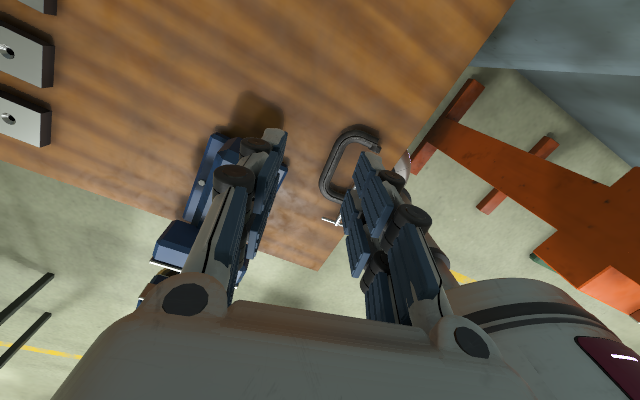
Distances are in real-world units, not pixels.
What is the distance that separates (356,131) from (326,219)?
0.608 feet

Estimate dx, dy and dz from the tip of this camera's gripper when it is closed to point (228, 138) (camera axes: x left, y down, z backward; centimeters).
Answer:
(15.2, -9.8, -27.4)

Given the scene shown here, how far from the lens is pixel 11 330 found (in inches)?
74.56

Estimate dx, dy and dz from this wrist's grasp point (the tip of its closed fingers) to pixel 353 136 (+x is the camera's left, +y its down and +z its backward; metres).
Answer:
(-0.060, -0.102, -0.277)

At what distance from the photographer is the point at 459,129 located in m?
1.122

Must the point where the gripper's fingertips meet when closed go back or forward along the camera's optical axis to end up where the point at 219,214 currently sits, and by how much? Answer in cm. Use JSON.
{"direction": "back", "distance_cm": 7.6}

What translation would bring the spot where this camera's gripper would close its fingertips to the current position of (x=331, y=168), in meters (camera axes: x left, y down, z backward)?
(-0.023, -0.051, -0.302)

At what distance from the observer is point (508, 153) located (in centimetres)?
85.5

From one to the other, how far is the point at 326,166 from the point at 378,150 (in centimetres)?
9.6

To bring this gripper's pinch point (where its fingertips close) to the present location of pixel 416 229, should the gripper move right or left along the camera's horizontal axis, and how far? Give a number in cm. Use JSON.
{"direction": "right", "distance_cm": 3.9}

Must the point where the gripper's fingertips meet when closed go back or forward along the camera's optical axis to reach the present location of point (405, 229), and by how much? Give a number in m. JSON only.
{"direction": "back", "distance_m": 0.053}

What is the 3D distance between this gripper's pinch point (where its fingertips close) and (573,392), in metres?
0.302

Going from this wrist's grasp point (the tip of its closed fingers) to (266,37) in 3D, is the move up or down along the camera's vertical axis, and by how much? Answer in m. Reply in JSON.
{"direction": "up", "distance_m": 0.231}

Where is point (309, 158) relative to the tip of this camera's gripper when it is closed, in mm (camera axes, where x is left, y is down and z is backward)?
(17, -70, -312)

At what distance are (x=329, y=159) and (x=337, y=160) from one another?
0.015m

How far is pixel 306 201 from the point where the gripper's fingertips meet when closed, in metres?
0.358

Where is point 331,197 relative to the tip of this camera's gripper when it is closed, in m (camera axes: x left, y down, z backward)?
(-0.025, 0.001, -0.330)

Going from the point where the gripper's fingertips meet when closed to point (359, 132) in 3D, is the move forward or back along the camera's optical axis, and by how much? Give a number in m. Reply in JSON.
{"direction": "forward", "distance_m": 0.278}

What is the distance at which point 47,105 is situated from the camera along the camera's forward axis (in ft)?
1.278

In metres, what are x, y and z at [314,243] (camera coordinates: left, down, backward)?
(0.012, 0.098, -0.562)
